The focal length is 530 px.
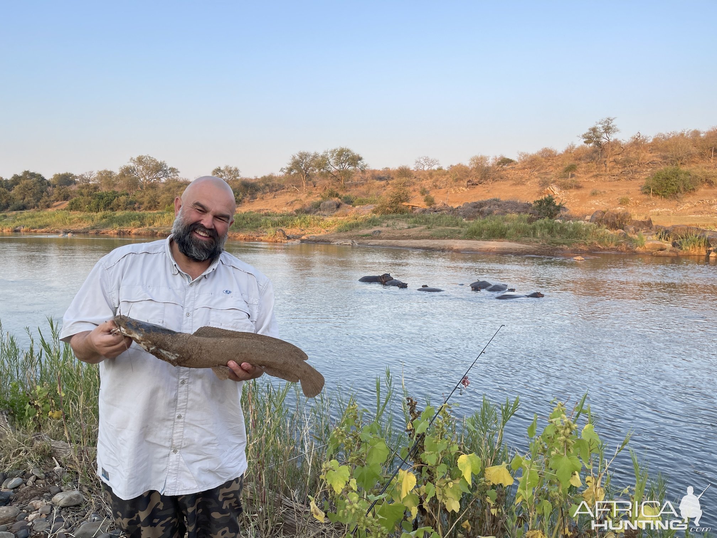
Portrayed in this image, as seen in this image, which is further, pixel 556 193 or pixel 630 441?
pixel 556 193

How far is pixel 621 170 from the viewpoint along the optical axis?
41.8 m

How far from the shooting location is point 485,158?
51031 mm

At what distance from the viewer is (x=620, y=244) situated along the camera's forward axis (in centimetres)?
2252

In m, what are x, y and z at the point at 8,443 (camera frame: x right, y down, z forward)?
(-2.38, 1.19, 3.59)

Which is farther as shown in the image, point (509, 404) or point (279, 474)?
point (509, 404)

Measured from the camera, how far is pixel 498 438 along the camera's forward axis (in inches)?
138

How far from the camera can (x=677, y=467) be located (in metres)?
4.28

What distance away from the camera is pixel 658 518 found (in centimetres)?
251

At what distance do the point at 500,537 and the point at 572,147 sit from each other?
179 ft

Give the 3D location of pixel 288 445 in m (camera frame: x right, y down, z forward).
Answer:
(-0.49, 1.23, 3.69)

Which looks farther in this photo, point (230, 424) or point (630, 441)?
point (630, 441)

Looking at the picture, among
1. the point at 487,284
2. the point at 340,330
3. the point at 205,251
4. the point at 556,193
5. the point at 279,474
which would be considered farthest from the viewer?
the point at 556,193

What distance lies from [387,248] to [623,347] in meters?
18.3

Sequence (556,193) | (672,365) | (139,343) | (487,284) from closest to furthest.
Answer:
(139,343), (672,365), (487,284), (556,193)

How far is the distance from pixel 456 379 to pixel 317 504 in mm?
3427

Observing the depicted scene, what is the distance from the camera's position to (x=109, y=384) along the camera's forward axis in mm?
2137

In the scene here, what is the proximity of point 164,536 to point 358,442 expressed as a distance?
1.12m

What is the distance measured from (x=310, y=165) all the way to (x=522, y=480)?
60.1 metres

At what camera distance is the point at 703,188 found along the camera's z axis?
1320 inches

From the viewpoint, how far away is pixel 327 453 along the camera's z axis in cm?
285

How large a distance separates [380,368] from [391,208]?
3051 centimetres

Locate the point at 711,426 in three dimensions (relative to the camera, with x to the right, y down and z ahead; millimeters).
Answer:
(3392, 1514, 5082)
